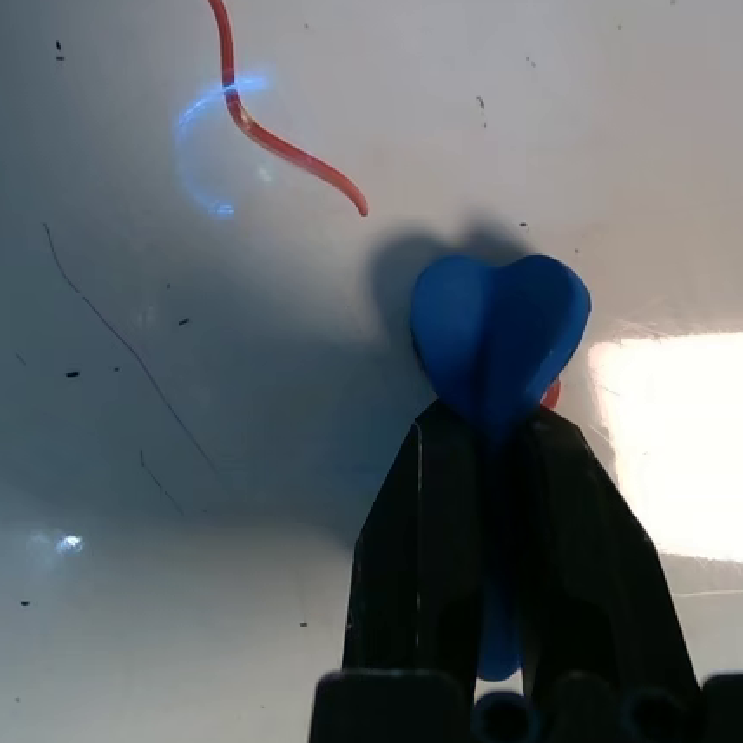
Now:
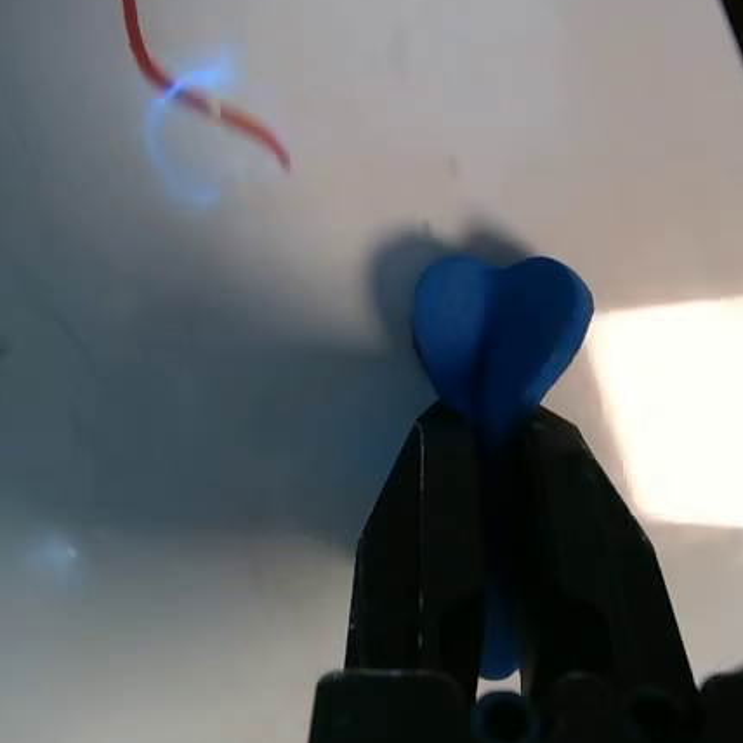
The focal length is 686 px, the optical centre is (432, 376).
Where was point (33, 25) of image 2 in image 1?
[73, 27]
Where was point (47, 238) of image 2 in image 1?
[75, 238]
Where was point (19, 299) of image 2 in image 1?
[44, 298]
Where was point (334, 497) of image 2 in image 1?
[348, 509]
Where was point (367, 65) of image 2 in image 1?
[401, 78]
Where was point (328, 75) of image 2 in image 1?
[363, 87]
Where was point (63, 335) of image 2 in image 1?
[85, 336]
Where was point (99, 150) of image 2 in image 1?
[131, 152]
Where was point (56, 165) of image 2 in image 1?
[88, 166]
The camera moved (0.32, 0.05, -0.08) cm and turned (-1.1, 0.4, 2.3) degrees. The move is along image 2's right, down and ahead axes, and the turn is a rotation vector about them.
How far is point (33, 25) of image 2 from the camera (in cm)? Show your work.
Same point in image 1: (73, 27)
Lens distortion: small
With the camera's turn undone = (73, 27) rotated by (1.1, -0.4, -2.3) degrees = (49, 24)
Shift in x = 49 − 33 = 16 px
Pixels from centre = 49 − 432 = -383 px
Depth = (focal length × move right − pixels from centre × move ahead) / shift = (686 × 0.32 − (-383) × (-0.08)) / 16 = (219.52 − 30.64) / 16 = 188.88 / 16 = 11.8 cm
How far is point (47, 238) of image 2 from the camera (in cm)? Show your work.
Same point in image 1: (75, 238)
Lens distortion: small
With the camera's turn undone = (75, 238) rotated by (1.1, -0.4, -2.3) degrees = (62, 238)
Shift in x = 62 − 47 = 15 px
Pixels from centre = 62 − 432 = -370 px
Depth = (focal length × move right − pixels from centre × move ahead) / shift = (686 × 0.32 − (-370) × (-0.08)) / 15 = (219.52 − 29.6) / 15 = 189.92 / 15 = 12.7 cm
